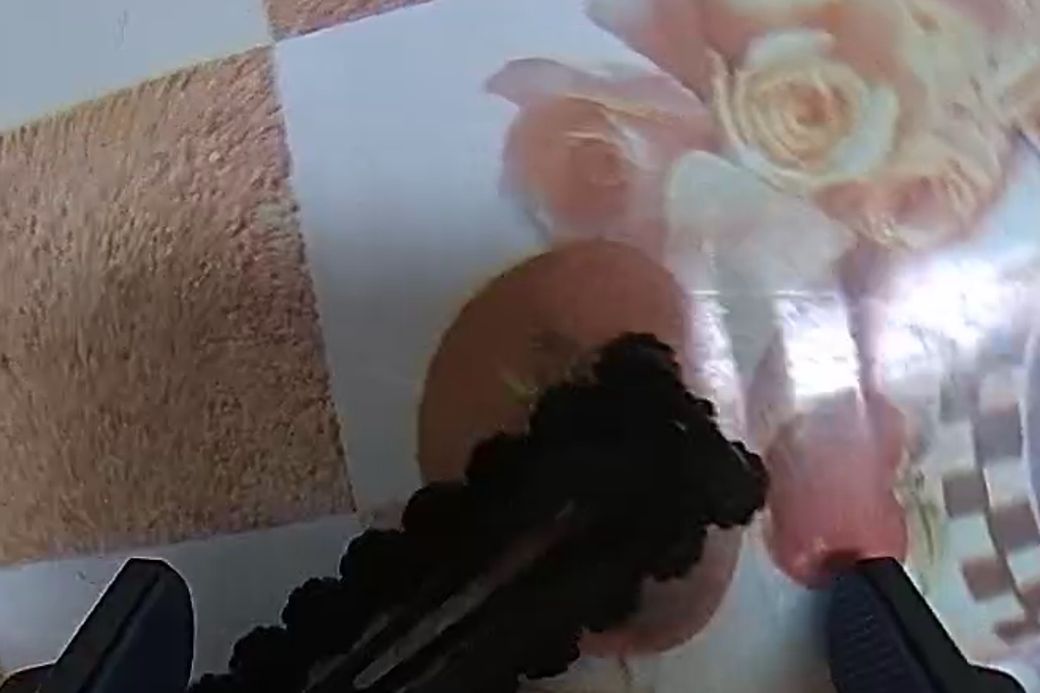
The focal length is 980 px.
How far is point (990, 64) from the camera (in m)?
0.121
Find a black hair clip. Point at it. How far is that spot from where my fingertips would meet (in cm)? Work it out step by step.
Where the fingertips would meet: pixel (512, 588), depth ≈ 12.9 cm
Black hair clip: pixel (516, 557), depth ≈ 11.7 cm
Ahead = object depth - fingertip depth = 11.7 - 12.9 = -1.2 cm
Right of the fingertips ≈ 0.0 cm
Down from the fingertips ≈ -0.8 cm
Total distance = √(ahead² + right² + down²) = √((-1.2)² + 0.0² + (-0.8)²) = 1.4 cm
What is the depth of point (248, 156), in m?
0.132
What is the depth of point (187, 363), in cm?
13.1
